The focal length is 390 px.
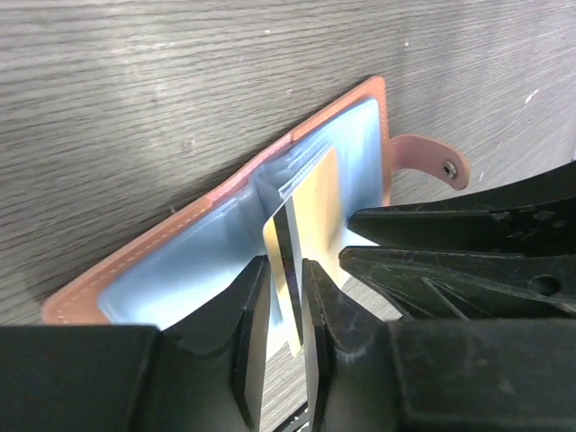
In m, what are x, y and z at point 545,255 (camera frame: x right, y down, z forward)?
(0.116, 0.018, 0.172)

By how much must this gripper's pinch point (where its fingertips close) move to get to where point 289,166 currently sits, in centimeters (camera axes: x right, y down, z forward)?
(0.3, -3.8, 0.1)

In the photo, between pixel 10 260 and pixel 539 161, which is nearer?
pixel 10 260

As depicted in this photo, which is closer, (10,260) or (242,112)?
(10,260)

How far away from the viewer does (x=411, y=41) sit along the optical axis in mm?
188

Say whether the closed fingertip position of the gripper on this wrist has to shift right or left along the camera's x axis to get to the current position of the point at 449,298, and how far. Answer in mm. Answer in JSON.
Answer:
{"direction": "right", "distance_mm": 72}

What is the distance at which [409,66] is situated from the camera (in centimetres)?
19.4

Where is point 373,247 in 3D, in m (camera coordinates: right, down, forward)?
(0.038, 0.014, 0.174)

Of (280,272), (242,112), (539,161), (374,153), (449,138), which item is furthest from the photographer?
(539,161)

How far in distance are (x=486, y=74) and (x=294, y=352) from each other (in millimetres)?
221

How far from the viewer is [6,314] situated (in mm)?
106

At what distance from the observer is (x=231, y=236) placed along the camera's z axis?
5.76 inches

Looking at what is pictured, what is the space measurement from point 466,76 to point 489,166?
12.2 centimetres

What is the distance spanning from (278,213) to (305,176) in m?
0.019

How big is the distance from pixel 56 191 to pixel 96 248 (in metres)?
0.022

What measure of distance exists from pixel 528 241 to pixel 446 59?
0.111 meters

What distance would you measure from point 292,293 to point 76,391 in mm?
154

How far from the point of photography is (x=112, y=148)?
11.0cm

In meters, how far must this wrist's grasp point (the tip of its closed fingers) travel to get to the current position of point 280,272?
0.020

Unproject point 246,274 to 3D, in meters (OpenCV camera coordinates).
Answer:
(-0.013, 0.019, 0.122)

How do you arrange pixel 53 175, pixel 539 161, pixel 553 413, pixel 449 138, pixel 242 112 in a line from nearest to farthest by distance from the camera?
1. pixel 553 413
2. pixel 53 175
3. pixel 242 112
4. pixel 449 138
5. pixel 539 161

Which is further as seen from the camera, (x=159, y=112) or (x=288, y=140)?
(x=288, y=140)

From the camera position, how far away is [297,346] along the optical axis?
0.707ft

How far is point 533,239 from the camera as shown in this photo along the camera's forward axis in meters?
0.174

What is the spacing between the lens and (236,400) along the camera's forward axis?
0.202ft

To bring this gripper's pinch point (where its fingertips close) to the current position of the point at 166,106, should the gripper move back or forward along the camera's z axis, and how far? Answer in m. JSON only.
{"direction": "back", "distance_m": 0.033}

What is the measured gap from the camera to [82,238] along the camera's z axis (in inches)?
4.45
